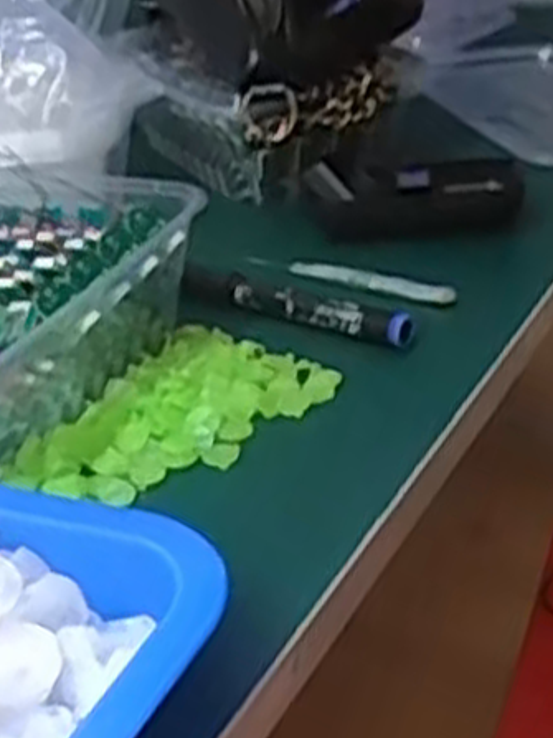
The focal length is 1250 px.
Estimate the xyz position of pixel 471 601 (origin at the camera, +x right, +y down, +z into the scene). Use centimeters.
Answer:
(22.1, 26.4, 139.7)

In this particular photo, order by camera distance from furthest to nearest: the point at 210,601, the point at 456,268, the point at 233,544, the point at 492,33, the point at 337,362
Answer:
the point at 492,33, the point at 456,268, the point at 337,362, the point at 233,544, the point at 210,601

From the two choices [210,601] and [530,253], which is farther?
[530,253]

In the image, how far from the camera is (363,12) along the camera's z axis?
65.3 centimetres

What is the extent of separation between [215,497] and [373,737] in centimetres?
84.9

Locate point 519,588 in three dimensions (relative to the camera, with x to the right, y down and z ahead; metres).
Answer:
(0.319, 0.288, 1.613)

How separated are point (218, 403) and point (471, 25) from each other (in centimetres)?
47.3

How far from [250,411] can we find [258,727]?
15.2 centimetres

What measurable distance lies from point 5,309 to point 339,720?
843mm

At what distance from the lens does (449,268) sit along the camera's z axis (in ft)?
1.951

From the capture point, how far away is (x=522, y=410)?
166.9 centimetres

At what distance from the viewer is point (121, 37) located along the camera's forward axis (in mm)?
740

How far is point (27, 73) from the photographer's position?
60.3 centimetres

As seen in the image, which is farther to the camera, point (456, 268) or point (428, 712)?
point (428, 712)

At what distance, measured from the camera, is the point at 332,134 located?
2.097 feet

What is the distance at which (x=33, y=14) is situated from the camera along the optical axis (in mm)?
623

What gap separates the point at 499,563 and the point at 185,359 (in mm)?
1174

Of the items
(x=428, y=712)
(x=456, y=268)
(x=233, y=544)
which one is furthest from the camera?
(x=428, y=712)

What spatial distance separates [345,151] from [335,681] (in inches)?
28.67

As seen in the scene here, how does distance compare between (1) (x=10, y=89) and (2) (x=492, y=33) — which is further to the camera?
(2) (x=492, y=33)

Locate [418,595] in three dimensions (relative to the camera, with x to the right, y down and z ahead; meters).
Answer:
(0.156, 0.248, 1.352)

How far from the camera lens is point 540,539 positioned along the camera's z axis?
162.4 cm

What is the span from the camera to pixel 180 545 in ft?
1.228
